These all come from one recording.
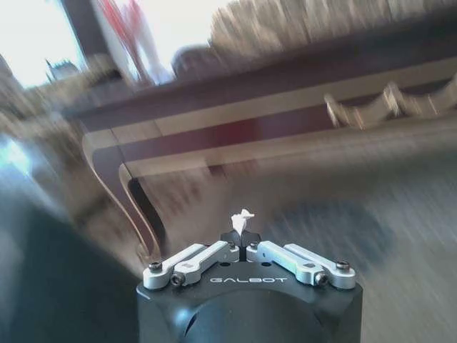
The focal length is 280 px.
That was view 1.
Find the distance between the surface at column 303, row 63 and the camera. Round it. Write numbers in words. Eighteen inches.
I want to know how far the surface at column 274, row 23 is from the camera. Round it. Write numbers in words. Fifty-six inches.
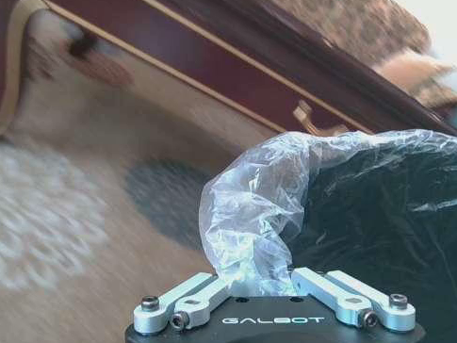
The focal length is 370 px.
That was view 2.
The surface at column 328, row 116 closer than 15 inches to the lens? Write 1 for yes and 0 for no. 0
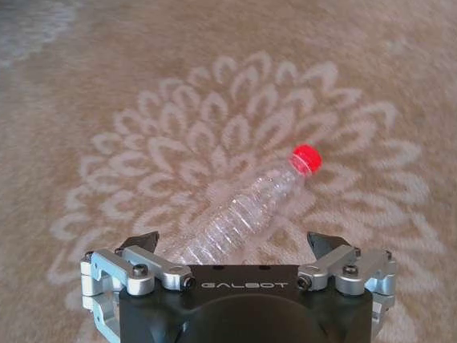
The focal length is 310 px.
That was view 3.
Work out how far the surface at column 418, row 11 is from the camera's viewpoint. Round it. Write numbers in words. Seventeen inches.
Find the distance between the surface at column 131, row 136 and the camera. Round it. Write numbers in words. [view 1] Twenty-five inches.
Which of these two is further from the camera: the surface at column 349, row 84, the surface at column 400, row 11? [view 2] The surface at column 400, row 11.
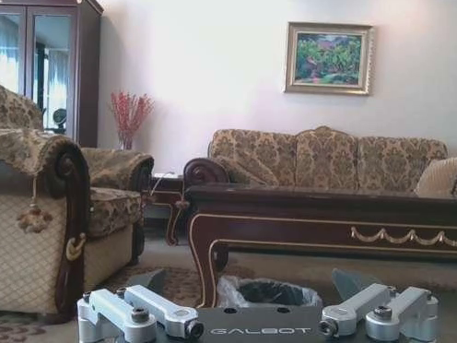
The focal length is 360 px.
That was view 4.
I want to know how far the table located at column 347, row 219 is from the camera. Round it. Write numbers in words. Fifty-two inches.
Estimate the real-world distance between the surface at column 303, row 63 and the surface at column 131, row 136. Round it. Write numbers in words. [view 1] Sixteen inches.
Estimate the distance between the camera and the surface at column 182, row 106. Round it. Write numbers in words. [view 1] Twenty-two inches.
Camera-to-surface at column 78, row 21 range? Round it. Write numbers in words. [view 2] Twenty-six inches.
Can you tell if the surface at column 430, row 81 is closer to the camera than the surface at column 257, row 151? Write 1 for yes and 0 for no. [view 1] 1
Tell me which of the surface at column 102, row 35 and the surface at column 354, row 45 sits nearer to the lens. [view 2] The surface at column 102, row 35.
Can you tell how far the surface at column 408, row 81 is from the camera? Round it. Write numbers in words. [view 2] Eighty-six inches.
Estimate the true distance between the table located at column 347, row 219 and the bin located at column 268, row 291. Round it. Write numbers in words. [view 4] Nineteen inches.
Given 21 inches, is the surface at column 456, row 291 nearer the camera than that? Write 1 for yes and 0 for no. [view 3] 1
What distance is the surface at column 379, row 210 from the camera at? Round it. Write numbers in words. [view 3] Thirteen inches.
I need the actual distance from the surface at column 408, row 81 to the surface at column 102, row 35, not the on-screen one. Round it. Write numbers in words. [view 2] Eighty inches.
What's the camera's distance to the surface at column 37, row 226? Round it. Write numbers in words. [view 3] Sixteen inches.
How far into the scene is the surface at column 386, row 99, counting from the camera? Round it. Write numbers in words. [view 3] Fifteen inches.
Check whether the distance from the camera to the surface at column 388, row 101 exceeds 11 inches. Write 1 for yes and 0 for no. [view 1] 1
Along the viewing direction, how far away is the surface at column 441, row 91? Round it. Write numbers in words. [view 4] One hundred thirty-two inches.
